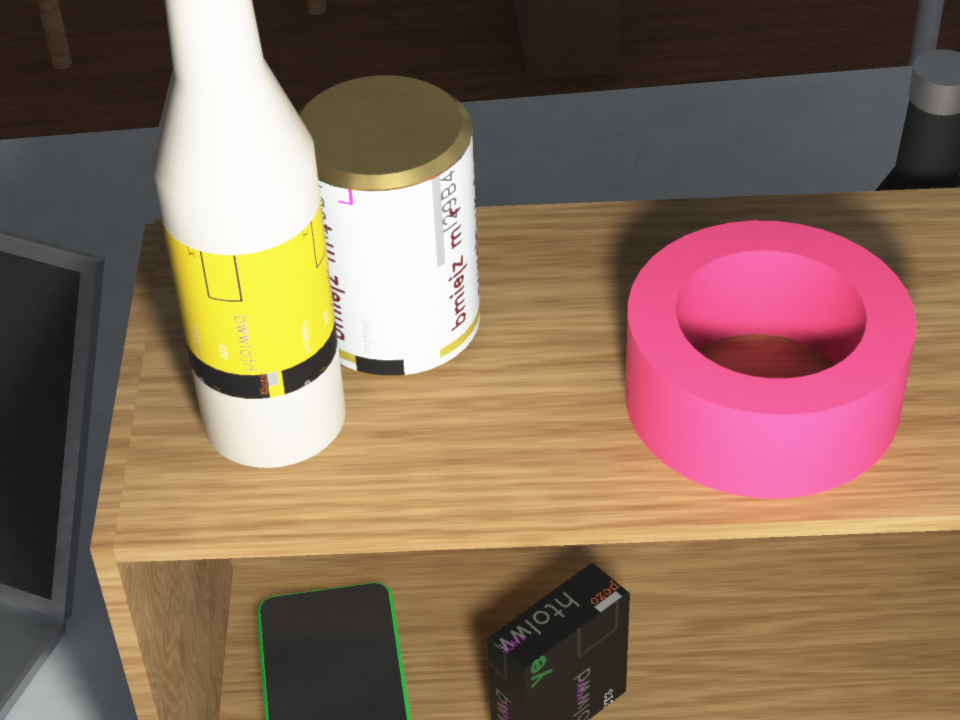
Query: Give the 3D distance separating the box located at column 562, row 652 and the spot at column 902, row 693.
Result: It comes to 19.8 cm.
Query: How far from the camera would you say the spot at column 933, row 598 is?
Result: Somewhere near 100.5 cm.
Query: Depth-wise, the can located at column 397, row 222 or the box located at column 562, row 652: which comes first?
Result: It looks like the can is nearer.
Query: How far away from the viewer does the spot at column 106, row 376 sit?
Result: It's about 116.5 cm away.
Query: What is the true 3D distance from the spot at column 843, row 84 to the can located at column 397, row 222?
Result: 73.5 cm
